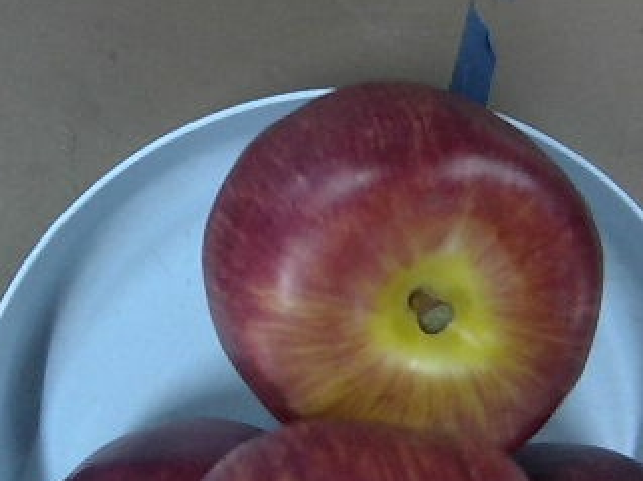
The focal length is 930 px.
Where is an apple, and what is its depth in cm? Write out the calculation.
Pixel: (404, 264)
Edges: (205, 234), (599, 280)
Apparent size = √((599 - 205)² + (280 - 234)²) = 397 px
Physical size ≈ 7.3 cm
Distance = focal length · physical size / apparent size = 930 · 7.3 / 397 = 17.1 cm
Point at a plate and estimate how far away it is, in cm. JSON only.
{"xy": [99, 349], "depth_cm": 23.0}
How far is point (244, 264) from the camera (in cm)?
16.7
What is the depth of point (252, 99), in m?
0.227
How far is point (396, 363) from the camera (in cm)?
16.2
